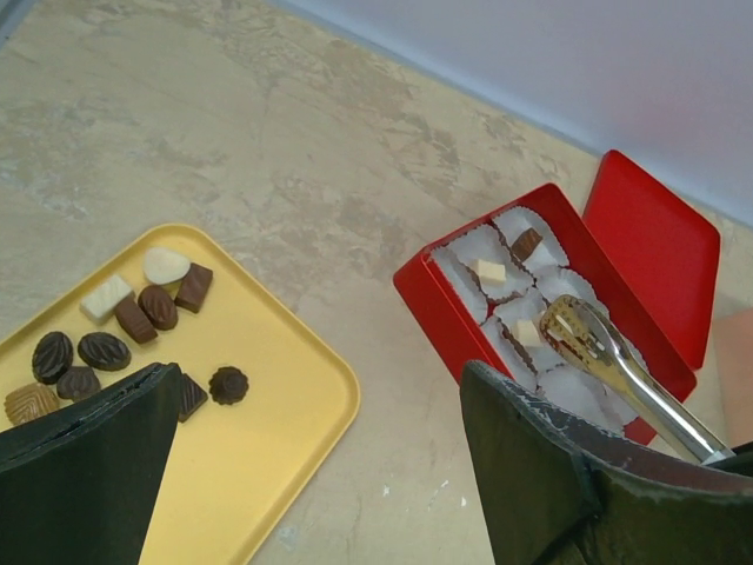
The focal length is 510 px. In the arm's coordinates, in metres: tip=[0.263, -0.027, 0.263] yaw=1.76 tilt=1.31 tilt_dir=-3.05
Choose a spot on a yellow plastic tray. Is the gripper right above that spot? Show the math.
Yellow plastic tray: at (252, 446)
Going straight down, the gripper lands at: (210, 468)
Offset right in the image ~ 0.029 m
Offset up in the image ~ 0.016 m
Image right, in the arm's axes = (cos(yaw), sin(yaw)) = (cos(1.76), sin(1.76)) = (-0.188, 0.982)
Image up, in the arm's axes = (-sin(yaw), cos(yaw)) = (-0.982, -0.188)
Move = offset right * image right + offset up * image up = 0.029 * (-0.188, 0.982) + 0.016 * (-0.982, -0.188) = (-0.021, 0.025) m
Target = tip + move = (0.263, -0.027) + (-0.021, 0.025) = (0.242, -0.002) m
Distance to move = sqrt((-0.021)**2 + 0.025**2) = 0.033 m
Lined up (within 0.02 m)? 0.033 >= 0.02, so no
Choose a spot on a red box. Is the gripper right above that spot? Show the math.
Red box: at (457, 338)
Going straight down, the gripper lands at: (210, 468)
Offset right in the image ~ 0.191 m
Offset up in the image ~ 0.110 m
Image right, in the arm's axes = (cos(yaw), sin(yaw)) = (cos(1.76), sin(1.76)) = (-0.188, 0.982)
Image up, in the arm's axes = (-sin(yaw), cos(yaw)) = (-0.982, -0.188)
Move = offset right * image right + offset up * image up = 0.191 * (-0.188, 0.982) + 0.110 * (-0.982, -0.188) = (-0.144, 0.167) m
Target = tip + move = (0.263, -0.027) + (-0.144, 0.167) = (0.119, 0.140) m
Distance to move = sqrt((-0.144)**2 + 0.167**2) = 0.221 m
Lined up (within 0.02 m)? 0.221 >= 0.02, so no
